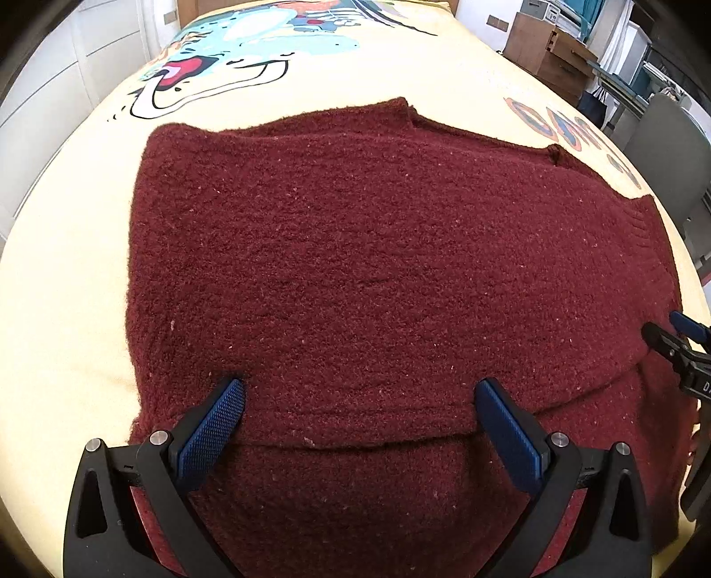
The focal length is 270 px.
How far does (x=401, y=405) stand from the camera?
0.112 metres

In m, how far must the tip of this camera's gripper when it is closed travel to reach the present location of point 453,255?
0.076

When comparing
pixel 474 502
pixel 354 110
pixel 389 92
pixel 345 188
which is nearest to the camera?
pixel 474 502

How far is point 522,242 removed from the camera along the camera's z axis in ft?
0.471

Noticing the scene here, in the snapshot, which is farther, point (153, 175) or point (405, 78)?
point (405, 78)

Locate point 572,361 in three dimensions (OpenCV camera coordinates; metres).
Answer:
(0.129, 0.037, 0.124)

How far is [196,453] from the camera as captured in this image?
0.066 metres

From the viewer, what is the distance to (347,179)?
5.53 inches

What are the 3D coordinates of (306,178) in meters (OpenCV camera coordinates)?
(-0.028, -0.066, 0.138)

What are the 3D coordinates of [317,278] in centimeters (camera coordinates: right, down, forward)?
(-1.9, -1.0, 12.4)

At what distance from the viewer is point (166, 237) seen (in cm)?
11.6

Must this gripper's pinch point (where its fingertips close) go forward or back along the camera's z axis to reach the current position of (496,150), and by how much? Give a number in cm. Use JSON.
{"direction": "forward", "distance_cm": 6.4}

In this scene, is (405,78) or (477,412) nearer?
(477,412)

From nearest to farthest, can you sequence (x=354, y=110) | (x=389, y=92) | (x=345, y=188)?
(x=345, y=188)
(x=354, y=110)
(x=389, y=92)

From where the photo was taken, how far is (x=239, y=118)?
0.206 m

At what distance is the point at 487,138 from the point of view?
0.196m

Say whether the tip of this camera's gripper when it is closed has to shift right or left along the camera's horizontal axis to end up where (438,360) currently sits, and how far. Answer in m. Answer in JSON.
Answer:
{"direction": "right", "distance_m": 0.037}

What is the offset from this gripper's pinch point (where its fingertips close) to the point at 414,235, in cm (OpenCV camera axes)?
(2.9, -6.7, 0.5)

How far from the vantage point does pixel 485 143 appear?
19.5cm

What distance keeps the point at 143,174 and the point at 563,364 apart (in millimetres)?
277

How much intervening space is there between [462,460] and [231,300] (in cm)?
13.2

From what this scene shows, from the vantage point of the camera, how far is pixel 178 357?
108 mm

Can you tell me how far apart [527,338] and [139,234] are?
0.724 feet

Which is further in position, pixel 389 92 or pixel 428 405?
pixel 389 92

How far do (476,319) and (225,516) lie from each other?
156mm

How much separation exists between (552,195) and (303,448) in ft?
0.775

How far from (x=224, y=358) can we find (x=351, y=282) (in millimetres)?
69
